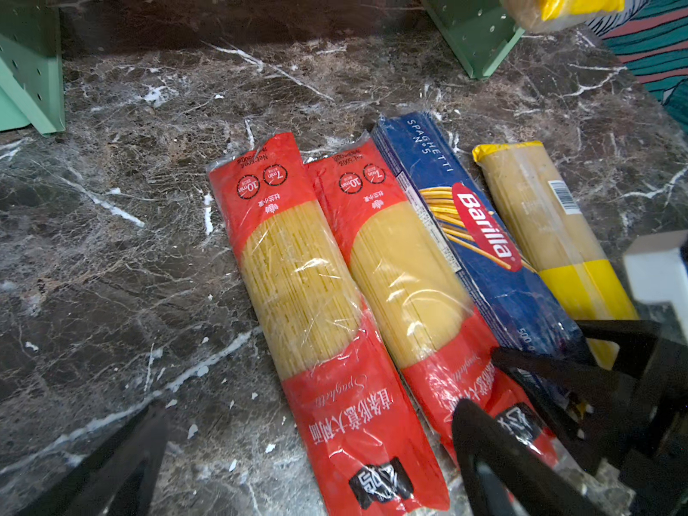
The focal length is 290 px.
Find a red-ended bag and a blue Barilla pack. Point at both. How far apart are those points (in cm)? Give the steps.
Red-ended bag: at (374, 465), depth ≈ 17.7 cm
Blue Barilla pack: at (526, 317), depth ≈ 22.5 cm
Difference across the image ≈ 14.9 cm
Depth difference = 22.5 - 17.7 = 4.8 cm
Straight-line distance = sqrt(difference across the image^2 + depth difference^2) = sqrt(14.9^2 + 4.8^2) = 15.7 cm
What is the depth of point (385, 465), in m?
0.18
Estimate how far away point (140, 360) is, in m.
0.21
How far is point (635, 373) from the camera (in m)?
0.19
